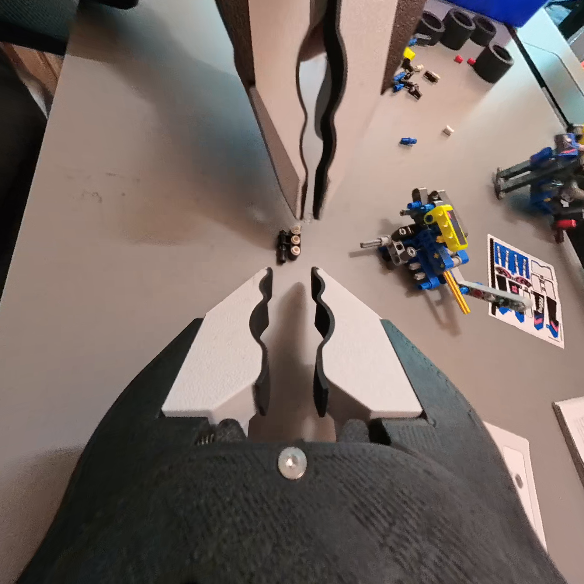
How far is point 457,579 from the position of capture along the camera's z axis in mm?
37

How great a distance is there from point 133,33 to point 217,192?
0.161 metres

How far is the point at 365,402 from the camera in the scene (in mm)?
65

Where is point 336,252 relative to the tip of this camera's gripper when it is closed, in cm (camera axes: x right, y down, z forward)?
(3.3, -1.5, 2.9)

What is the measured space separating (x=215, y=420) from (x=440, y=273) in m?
0.179

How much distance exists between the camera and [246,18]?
97 mm

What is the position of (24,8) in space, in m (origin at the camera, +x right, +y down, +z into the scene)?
(-0.233, -0.246, 0.213)

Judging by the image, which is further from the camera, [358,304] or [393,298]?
[393,298]

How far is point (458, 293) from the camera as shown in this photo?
172 millimetres

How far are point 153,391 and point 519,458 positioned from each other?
0.748 feet

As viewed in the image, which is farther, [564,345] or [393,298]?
[564,345]

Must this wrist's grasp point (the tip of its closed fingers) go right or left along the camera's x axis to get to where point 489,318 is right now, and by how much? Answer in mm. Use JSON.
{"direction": "right", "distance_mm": 161}

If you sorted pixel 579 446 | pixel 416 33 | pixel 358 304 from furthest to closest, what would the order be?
pixel 416 33, pixel 579 446, pixel 358 304

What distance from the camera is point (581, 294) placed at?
0.239m

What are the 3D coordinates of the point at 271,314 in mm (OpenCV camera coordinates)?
(-13, 14, 154)

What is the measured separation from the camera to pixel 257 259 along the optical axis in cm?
16.4

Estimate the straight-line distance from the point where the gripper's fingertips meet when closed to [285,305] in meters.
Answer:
0.024

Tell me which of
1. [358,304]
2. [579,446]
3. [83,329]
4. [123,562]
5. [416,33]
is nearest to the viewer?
[123,562]

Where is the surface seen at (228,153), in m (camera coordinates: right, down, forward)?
(-0.048, -0.104, 0.185)

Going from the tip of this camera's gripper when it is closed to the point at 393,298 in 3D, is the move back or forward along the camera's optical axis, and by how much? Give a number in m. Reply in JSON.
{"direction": "forward", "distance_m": 0.029}

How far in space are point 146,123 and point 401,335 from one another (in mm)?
215

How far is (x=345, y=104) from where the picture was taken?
0.383ft

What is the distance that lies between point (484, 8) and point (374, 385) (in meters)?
0.655

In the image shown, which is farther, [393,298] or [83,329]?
[393,298]

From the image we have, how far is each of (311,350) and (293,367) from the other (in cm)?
1.6

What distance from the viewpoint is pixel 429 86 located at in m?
0.291

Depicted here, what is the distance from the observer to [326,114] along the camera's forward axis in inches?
4.85
